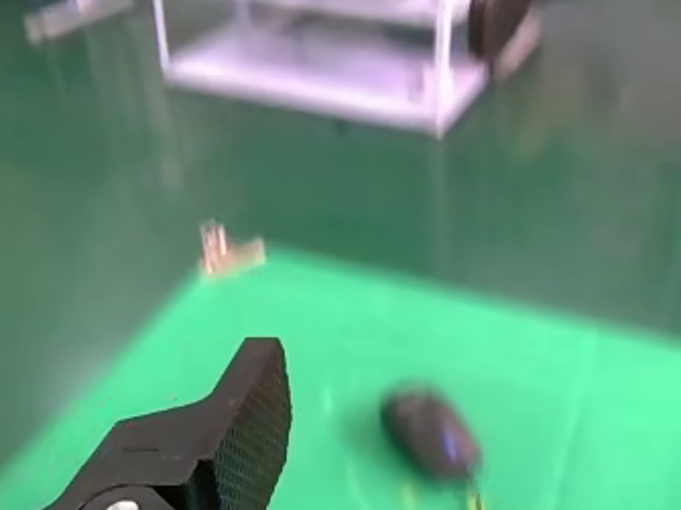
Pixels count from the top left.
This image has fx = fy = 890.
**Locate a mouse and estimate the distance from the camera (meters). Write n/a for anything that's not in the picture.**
(429,423), 0.683 meters

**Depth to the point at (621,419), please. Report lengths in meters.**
0.705

